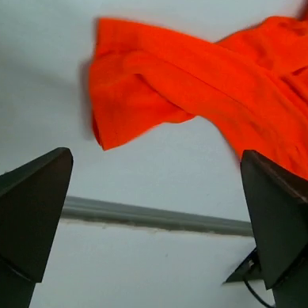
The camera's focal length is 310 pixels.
How far does the hand have to reach forward to get level with the shorts at (267, 79) in cm? Return JSON.
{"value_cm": 16.6}
Does the shorts at (267, 79) appear on the right-hand side relative to the gripper? Return JSON.
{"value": true}
